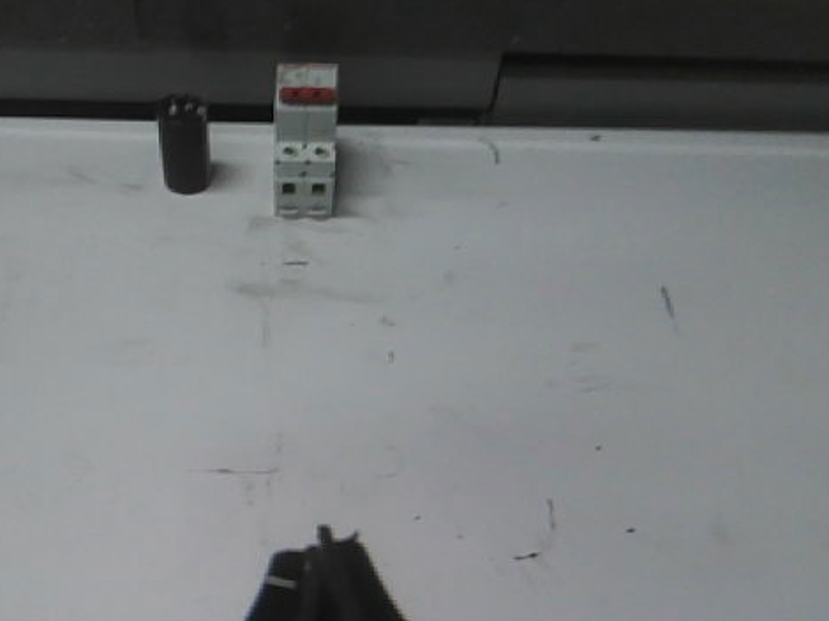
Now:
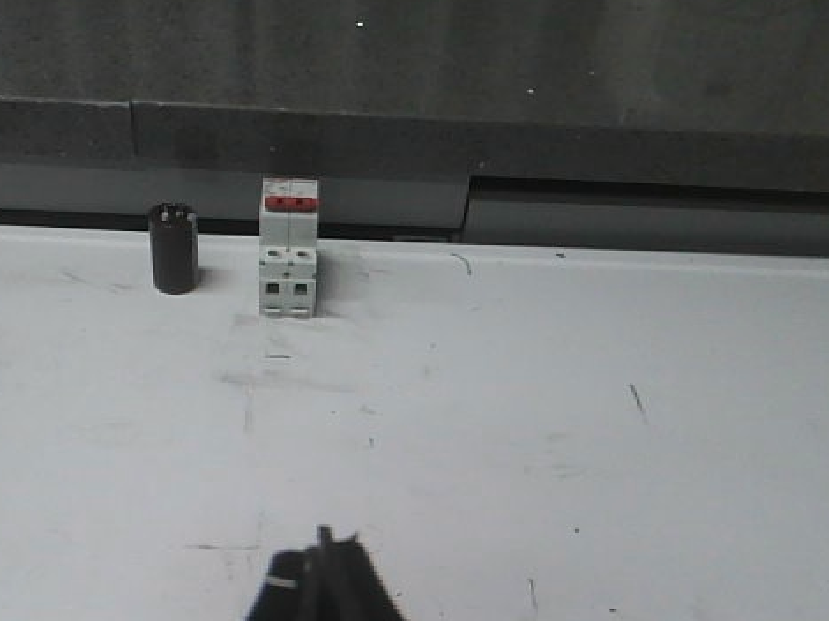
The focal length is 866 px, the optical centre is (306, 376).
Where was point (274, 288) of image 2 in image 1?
[290, 188]
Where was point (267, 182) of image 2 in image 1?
[282, 68]
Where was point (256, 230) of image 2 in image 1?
[271, 119]
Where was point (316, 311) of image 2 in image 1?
[334, 211]
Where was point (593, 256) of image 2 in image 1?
[632, 138]
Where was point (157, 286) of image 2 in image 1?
[168, 186]
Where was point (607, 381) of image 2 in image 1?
[640, 284]
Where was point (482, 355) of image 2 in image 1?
[508, 257]
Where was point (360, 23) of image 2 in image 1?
out of view
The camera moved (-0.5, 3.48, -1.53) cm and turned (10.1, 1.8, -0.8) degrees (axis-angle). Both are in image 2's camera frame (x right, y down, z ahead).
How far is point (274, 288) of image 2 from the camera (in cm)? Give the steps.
Same point in image 1: (290, 188)
Lens distortion: small
Without the rotation = (290, 188) rotated by (-10.1, -1.8, 0.8) degrees = (265, 343)
Shift in y = 343 − 288 = 55 px
Pixels from centre = 343 − 376 = -33 px
Depth = (focal length × move down − pixels from centre × move ahead) / shift = (866 × 3.48 − (-33) × (-1.53)) / 55 = (3013.68 − 50.49) / 55 = 2963.19 / 55 = 53.9 cm
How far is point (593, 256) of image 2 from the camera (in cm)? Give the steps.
Same point in image 1: (632, 138)
Lens distortion: small
Without the rotation = (632, 138) rotated by (-10.1, -1.8, 0.8) degrees = (594, 302)
Shift in y = 302 − 256 = 46 px
Pixels from centre = 302 − 376 = -74 px
Depth = (focal length × move down − pixels from centre × move ahead) / shift = (866 × 3.48 − (-74) × (-1.53)) / 46 = (3013.68 − 113.22) / 46 = 2900.46 / 46 = 63.1 cm
